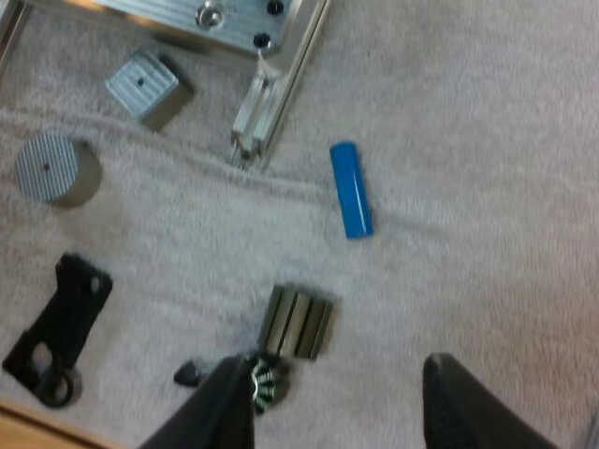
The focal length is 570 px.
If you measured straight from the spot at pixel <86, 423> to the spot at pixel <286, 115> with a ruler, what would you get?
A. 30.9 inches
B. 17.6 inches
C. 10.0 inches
C. 10.0 inches
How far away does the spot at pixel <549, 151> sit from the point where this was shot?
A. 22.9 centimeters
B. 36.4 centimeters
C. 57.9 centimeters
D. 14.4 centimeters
B. 36.4 centimeters
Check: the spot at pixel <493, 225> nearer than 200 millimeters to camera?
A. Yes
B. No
B. No
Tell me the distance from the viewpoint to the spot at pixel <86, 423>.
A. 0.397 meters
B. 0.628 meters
A. 0.397 meters
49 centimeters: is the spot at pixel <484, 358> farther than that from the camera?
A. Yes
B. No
B. No
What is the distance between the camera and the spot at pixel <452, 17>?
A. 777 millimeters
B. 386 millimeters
B. 386 millimeters
